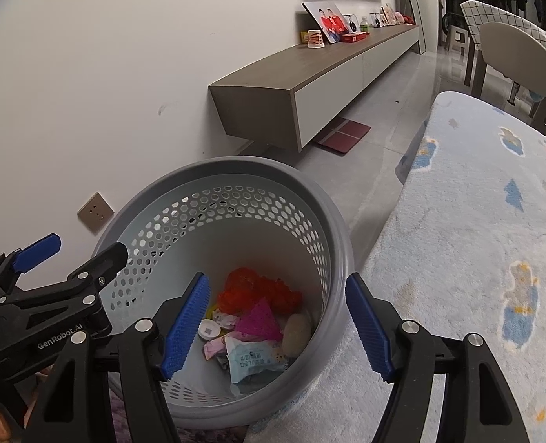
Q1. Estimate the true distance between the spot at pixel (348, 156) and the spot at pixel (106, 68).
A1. About 89.4 cm apart.

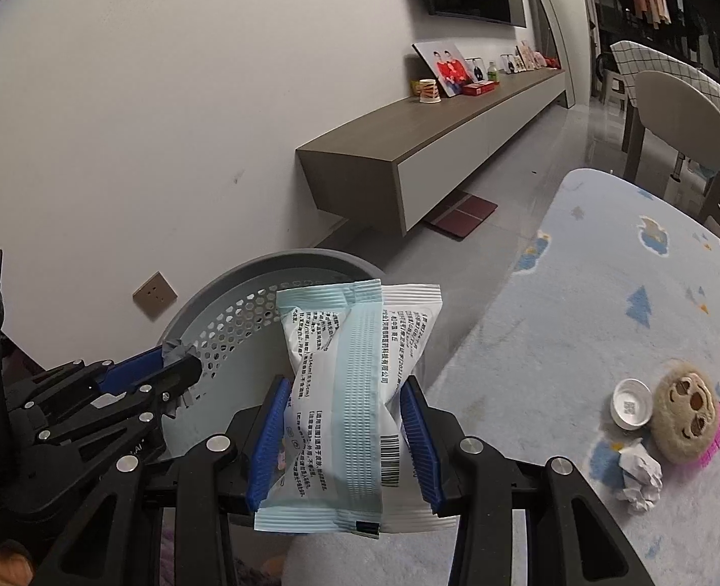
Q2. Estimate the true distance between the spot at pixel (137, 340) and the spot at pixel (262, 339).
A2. About 48.9 cm apart.

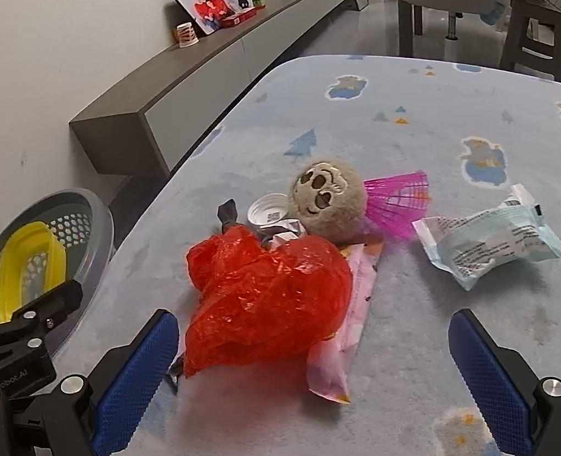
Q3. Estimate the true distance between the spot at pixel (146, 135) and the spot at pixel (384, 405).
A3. About 77.5 cm apart.

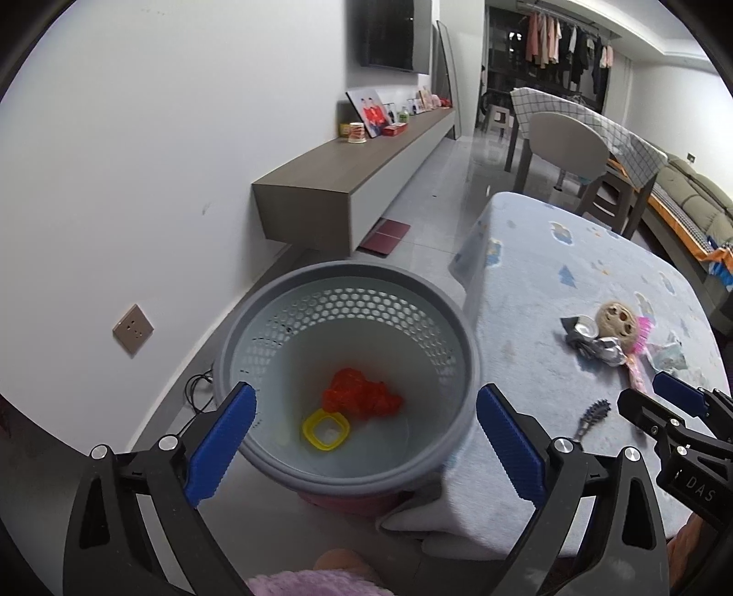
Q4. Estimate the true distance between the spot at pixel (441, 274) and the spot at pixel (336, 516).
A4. About 87.1 cm apart.

